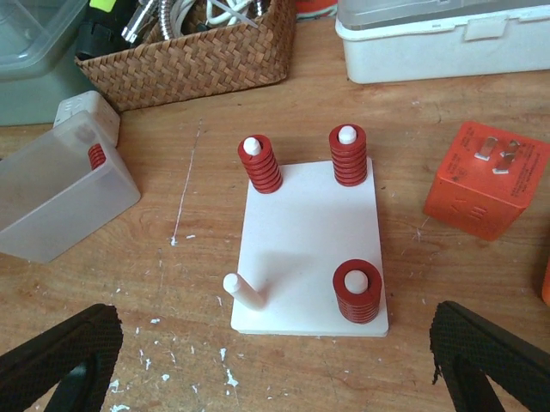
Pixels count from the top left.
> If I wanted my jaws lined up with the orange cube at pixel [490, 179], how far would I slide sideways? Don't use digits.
Right: one hundred forty-seven millimetres
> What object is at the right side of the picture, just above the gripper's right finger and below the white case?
An orange-red cube
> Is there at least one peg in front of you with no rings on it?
Yes, one of the pegs has no rings on it.
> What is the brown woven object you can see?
A wicker basket
